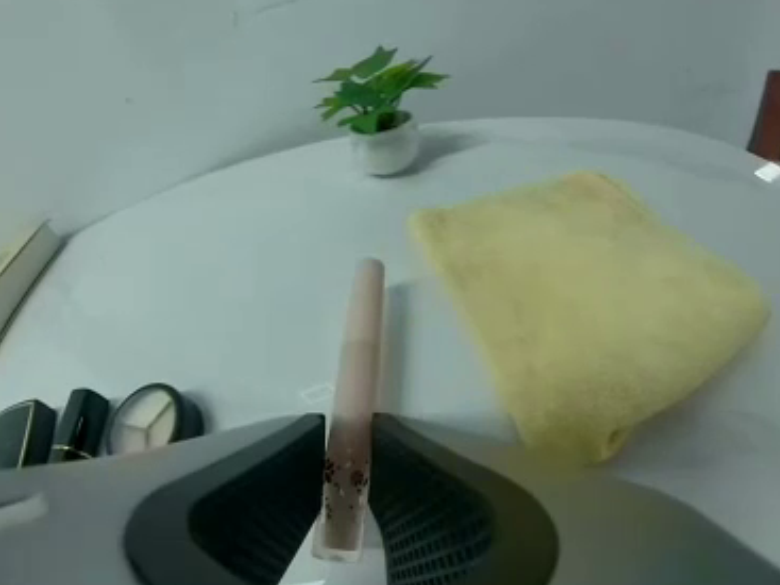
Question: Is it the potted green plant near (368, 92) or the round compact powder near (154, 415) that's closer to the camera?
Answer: The round compact powder.

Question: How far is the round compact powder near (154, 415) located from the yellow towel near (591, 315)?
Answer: 20.9cm.

